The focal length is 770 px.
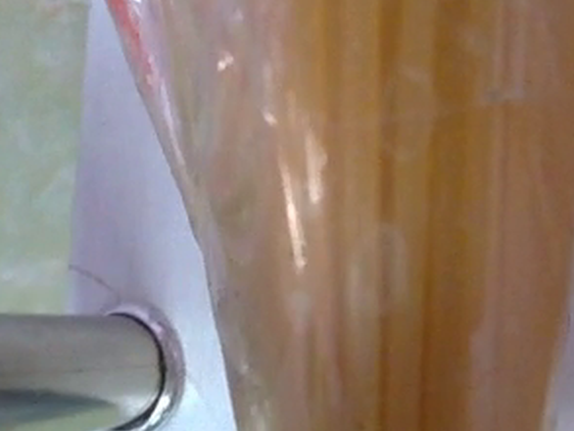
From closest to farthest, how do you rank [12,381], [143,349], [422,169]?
[422,169]
[12,381]
[143,349]

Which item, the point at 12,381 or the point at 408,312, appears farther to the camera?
the point at 12,381

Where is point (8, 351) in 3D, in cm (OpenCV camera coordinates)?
(-4.8, 2.4, 14.0)

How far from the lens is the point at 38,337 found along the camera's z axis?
146 mm

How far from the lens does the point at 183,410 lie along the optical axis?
0.171m

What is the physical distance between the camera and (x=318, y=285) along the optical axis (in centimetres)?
5.6

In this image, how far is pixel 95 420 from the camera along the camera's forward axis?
0.519 ft

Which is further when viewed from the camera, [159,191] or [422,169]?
[159,191]

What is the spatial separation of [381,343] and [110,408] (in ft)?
0.385

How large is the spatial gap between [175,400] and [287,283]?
0.401 feet

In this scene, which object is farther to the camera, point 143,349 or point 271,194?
point 143,349

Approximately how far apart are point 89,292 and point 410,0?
149mm

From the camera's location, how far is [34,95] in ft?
0.974

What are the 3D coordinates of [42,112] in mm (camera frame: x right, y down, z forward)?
(-89, -38, 294)

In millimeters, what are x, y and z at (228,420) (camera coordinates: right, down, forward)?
(-12, 44, 166)

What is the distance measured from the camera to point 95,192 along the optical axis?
0.625 ft

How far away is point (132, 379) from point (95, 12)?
0.092 m

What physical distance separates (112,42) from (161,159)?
0.111 ft

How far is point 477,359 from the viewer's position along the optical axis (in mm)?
54

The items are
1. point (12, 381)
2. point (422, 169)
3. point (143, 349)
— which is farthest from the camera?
point (143, 349)

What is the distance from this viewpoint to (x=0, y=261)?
29.4 centimetres

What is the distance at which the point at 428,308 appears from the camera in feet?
0.177
